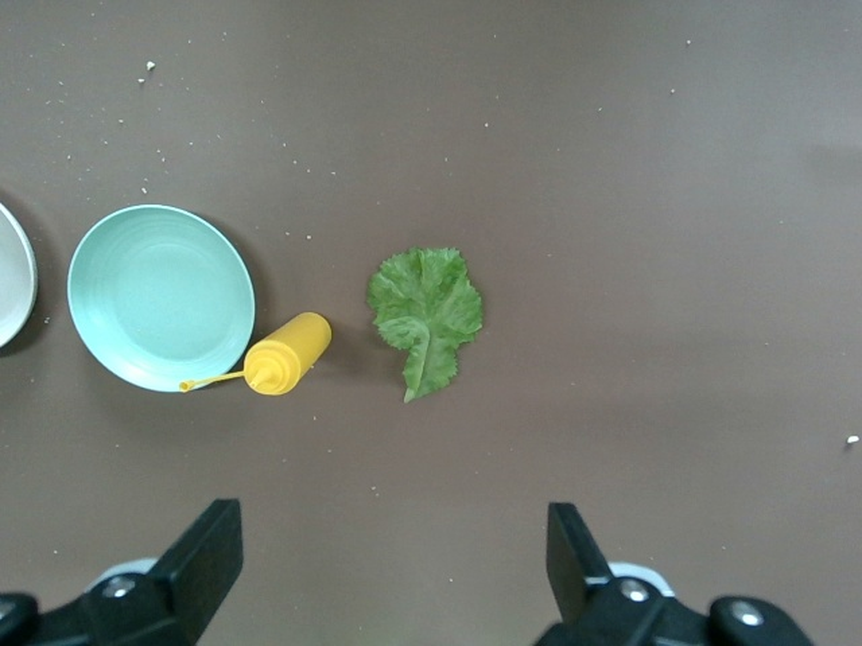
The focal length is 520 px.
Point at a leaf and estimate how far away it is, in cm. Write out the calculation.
Position in the image: (423, 299)
Opposite edges: (405, 253), (453, 378)
Size in the image = sqrt((453 - 405)^2 + (378 - 253)^2) = 134 px
True size: about 14.3 cm
Distance from the camera = focal length * true size / size in the image = 520 * 14.3 / 134 = 55.5 cm
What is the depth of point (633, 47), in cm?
50.3
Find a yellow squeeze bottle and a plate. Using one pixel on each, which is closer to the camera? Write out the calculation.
Yellow squeeze bottle: pixel (276, 362), depth: about 41.9 cm
Plate: pixel (159, 283), depth: about 55.5 cm
Compare the depths: 41.9 < 55.5
Closer: yellow squeeze bottle
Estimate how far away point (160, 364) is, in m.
0.571
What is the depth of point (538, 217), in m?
0.537
